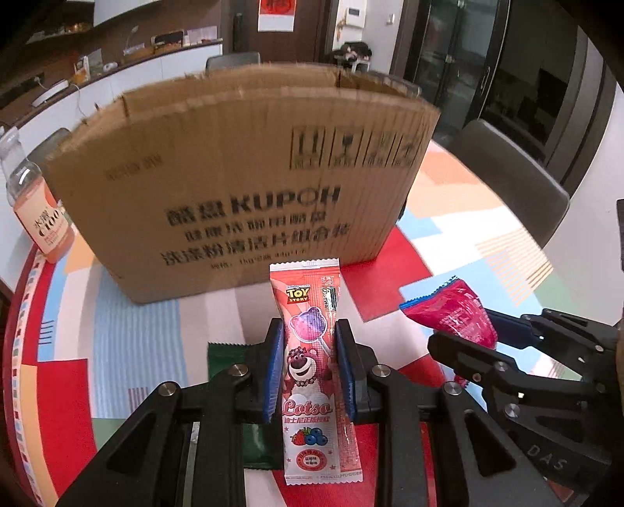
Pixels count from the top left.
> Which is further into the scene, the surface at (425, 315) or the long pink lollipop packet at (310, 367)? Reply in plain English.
Between the long pink lollipop packet at (310, 367) and the surface at (425, 315), the one that lies farther from the camera is the surface at (425, 315).
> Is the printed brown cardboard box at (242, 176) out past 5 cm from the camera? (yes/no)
Yes
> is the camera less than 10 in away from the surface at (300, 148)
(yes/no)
Yes
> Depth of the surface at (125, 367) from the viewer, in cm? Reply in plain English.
The estimated depth of the surface at (125, 367) from the camera is 14.6 cm.
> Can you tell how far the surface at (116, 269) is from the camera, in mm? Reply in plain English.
Along the camera's viewing axis, the surface at (116, 269) is 134 mm out.
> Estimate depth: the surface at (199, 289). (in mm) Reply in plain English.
The surface at (199, 289) lies at roughly 188 mm from the camera.
